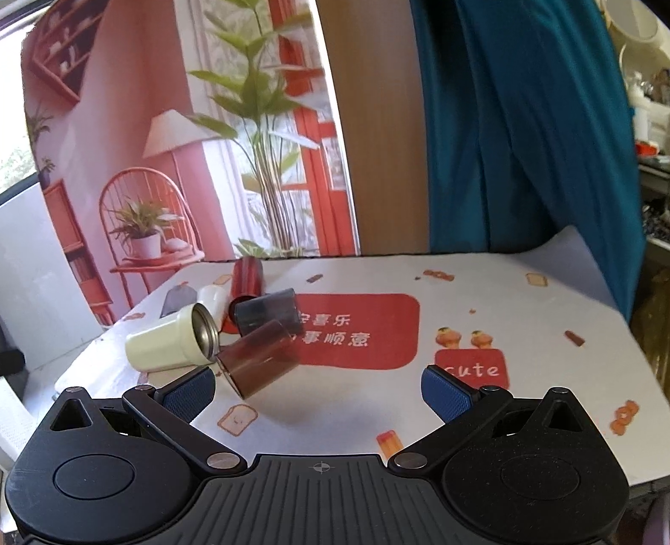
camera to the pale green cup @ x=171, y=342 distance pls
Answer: The pale green cup @ x=171, y=342 has a depth from the camera of 39.1cm.
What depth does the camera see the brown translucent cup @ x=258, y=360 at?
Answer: Looking through the camera, the brown translucent cup @ x=258, y=360 is about 39.3cm away.
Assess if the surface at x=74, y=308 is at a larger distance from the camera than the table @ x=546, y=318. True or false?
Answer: true
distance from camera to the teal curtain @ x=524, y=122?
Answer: The teal curtain @ x=524, y=122 lies at roughly 38.9cm from the camera.
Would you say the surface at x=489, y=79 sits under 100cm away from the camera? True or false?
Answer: true
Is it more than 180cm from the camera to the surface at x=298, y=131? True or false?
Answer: false
